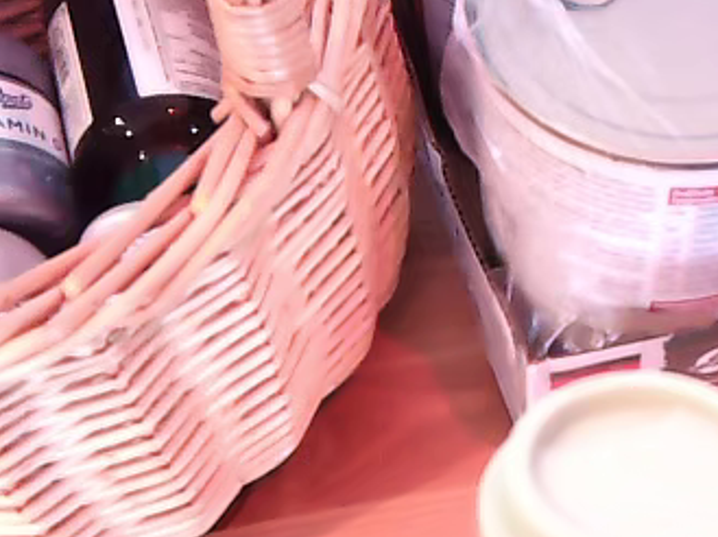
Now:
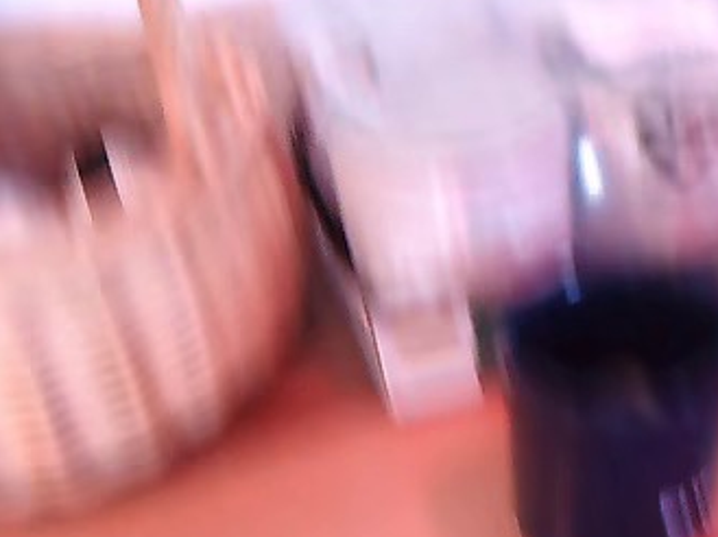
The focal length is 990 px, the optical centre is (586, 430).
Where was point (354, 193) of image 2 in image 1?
[520, 149]
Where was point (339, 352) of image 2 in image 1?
[444, 304]
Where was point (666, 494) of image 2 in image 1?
out of view
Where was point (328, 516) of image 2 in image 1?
out of view
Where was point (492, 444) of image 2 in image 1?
hidden
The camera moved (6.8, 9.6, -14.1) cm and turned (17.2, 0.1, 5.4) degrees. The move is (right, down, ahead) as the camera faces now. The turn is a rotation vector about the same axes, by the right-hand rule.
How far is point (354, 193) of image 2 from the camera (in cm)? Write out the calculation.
In image 1: (520, 149)
Lens distortion: small
Without the rotation = (520, 149) rotated by (-17.2, -0.1, -5.4) degrees = (509, 460)
Shift in y = 460 − 193 = 267 px
Pixels from centre = 460 − 430 = 30 px
Depth = (focal length × move down − pixels from centre × move ahead) ÷ shift = (990 × 9.6 − 30 × (-14.1)) ÷ 267 = (9504 − (-423)) ÷ 267 = 9927 ÷ 267 = 37.2 cm
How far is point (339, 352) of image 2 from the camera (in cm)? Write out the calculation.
In image 1: (444, 304)
Lens distortion: small
Without the rotation = (444, 304) rotated by (-17.2, -0.1, -5.4) degrees = (444, 617)
Shift in y = 617 − 352 = 265 px
Pixels from centre = 617 − 430 = 187 px
Depth = (focal length × move down − pixels from centre × move ahead) ÷ shift = (990 × 9.6 − 187 × (-14.1)) ÷ 265 = (9504 − (-2636.7)) ÷ 265 = 12140.7 ÷ 265 = 45.8 cm
